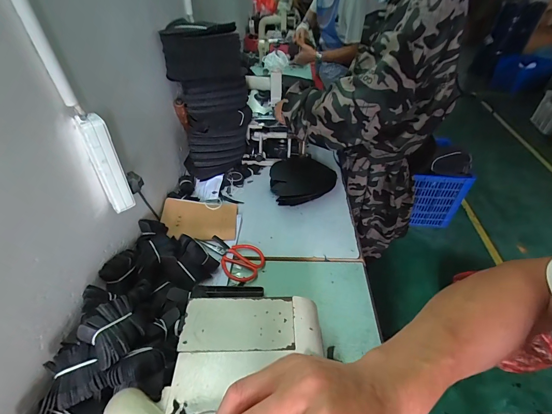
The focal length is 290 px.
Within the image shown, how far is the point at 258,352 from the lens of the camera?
43.0 centimetres

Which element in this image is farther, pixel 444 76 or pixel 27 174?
pixel 444 76

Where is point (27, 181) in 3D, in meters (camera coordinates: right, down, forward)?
(-0.343, -0.035, 0.401)

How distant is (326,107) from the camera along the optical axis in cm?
67.6

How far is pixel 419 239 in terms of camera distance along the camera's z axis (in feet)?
5.420

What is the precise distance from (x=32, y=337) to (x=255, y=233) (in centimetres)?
47.5

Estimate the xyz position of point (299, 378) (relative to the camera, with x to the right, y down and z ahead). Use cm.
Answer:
(1.5, 10.9, 18.4)

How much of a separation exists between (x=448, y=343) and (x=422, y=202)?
1.528 metres

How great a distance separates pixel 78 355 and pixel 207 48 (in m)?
0.665

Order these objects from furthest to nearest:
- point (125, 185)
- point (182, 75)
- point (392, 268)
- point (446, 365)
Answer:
point (392, 268), point (182, 75), point (125, 185), point (446, 365)

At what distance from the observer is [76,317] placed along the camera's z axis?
47.6 centimetres

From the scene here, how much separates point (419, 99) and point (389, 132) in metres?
0.100

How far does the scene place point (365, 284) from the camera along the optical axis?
26.59 inches

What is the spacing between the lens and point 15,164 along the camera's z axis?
1.279 ft

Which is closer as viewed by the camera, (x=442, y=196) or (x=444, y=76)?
(x=444, y=76)

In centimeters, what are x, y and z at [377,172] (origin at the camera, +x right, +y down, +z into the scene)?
(29.8, -10.2, 84.9)

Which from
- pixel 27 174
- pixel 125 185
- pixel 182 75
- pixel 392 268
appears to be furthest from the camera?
pixel 392 268

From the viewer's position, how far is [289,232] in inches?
30.67

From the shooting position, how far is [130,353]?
16.50 inches

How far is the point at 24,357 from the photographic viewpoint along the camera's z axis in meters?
0.390

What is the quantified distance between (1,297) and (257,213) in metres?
0.552

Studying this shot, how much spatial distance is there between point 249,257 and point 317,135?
35.8 centimetres

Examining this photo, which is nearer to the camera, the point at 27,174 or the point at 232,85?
the point at 27,174
